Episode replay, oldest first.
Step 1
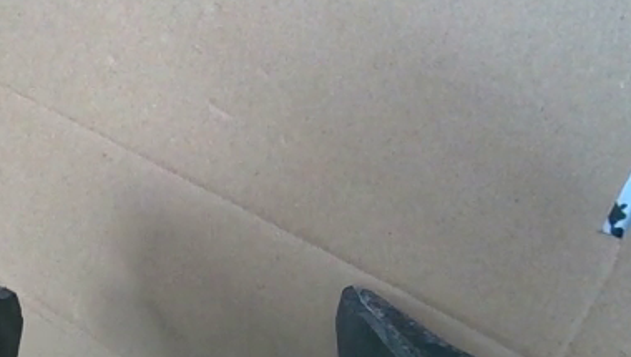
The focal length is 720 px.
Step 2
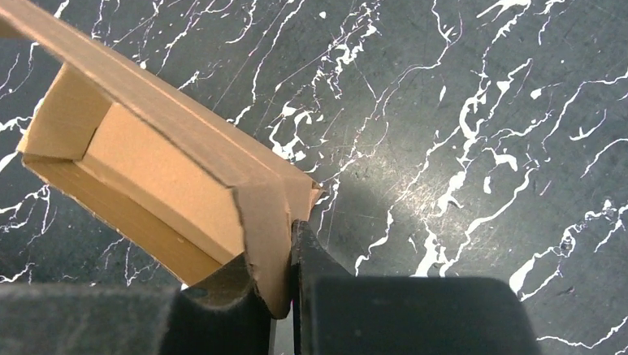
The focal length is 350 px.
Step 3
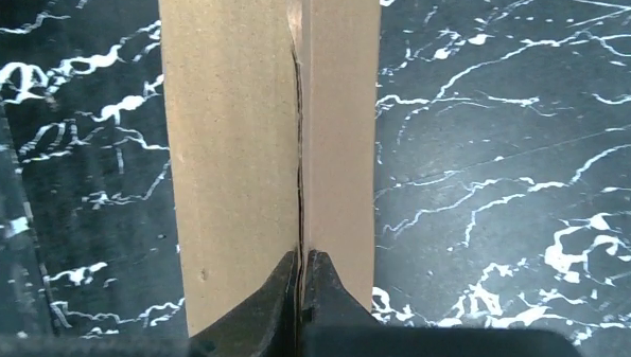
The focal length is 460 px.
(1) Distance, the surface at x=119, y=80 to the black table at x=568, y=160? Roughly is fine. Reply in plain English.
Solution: approx 276 mm
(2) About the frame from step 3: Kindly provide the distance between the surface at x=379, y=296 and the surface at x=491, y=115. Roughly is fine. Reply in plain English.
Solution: About 123 mm.
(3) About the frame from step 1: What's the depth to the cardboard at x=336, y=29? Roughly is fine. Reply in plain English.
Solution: I'd estimate 160 mm.
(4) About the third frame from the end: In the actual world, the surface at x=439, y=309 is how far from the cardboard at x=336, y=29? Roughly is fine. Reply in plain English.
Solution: About 63 mm.
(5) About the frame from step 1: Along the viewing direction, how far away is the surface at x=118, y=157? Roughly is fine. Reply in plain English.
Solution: It's about 179 mm away.
